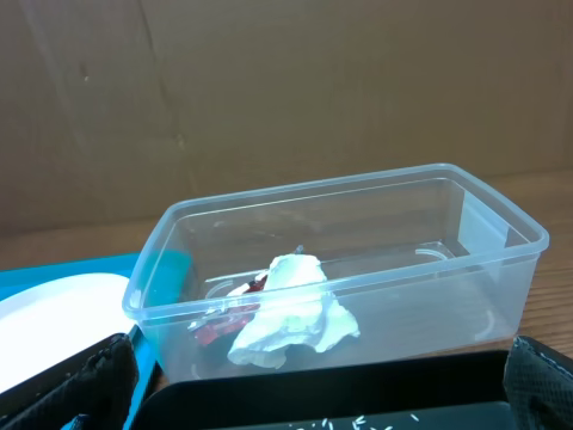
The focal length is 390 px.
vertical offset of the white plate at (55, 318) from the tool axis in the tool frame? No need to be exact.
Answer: Down by 192 mm
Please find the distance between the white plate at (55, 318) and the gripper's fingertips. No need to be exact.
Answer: 412 mm
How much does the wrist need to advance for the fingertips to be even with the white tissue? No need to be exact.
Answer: 156 mm
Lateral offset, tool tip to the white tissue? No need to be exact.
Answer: Left by 13 mm
